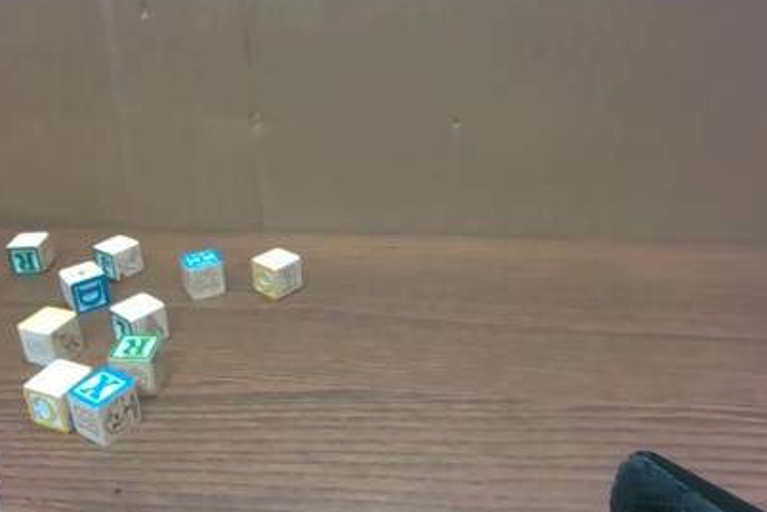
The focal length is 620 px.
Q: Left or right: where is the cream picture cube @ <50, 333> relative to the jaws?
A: left
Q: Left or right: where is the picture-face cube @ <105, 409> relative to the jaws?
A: left
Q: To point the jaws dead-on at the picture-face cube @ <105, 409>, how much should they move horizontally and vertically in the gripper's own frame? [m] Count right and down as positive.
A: [-0.126, 0.160]
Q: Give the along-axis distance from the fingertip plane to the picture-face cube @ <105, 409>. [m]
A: 0.218
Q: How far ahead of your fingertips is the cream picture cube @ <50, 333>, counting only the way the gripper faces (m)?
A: 0.298
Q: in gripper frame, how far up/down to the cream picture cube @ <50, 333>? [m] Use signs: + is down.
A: 0.158
